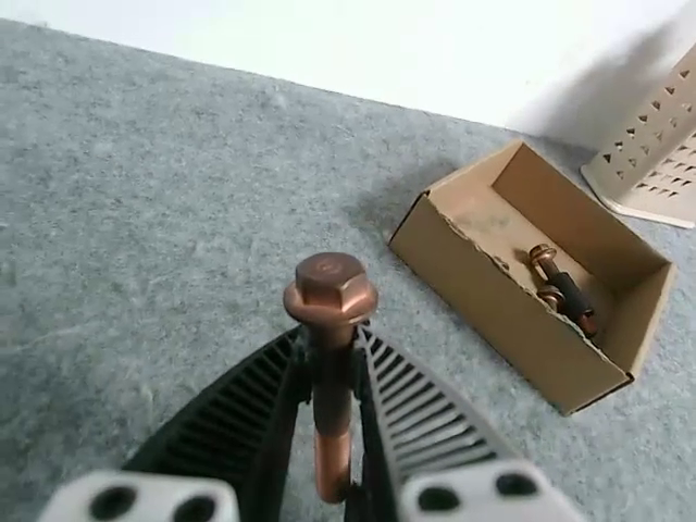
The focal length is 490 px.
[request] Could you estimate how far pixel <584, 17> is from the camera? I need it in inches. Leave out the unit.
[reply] 17
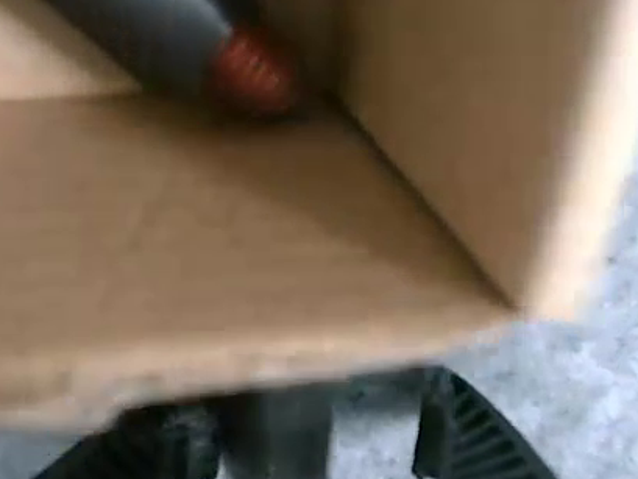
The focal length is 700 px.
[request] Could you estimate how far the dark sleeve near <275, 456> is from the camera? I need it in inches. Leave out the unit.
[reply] 4
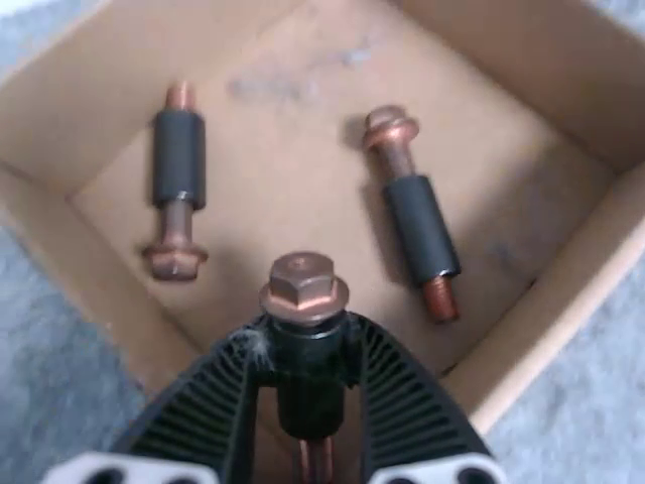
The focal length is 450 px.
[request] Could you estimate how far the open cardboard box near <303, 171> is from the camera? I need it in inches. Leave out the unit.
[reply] 6
